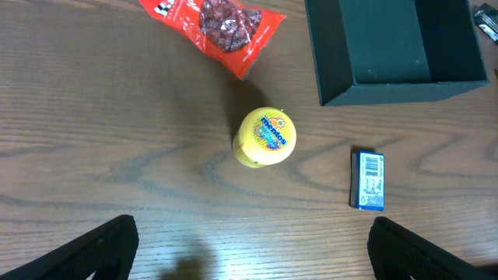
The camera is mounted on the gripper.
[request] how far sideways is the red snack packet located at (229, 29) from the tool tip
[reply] left: 2.8 centimetres
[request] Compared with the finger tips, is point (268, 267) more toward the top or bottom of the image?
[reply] bottom
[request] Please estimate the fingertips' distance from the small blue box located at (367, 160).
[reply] 28.4 centimetres
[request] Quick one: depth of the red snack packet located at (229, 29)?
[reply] 32.0 centimetres
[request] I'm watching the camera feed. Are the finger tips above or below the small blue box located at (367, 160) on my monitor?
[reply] below
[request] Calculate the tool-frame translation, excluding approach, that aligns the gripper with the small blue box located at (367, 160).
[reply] right: 15.4 centimetres, then down: 9.8 centimetres
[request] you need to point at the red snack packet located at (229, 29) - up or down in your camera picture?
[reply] up
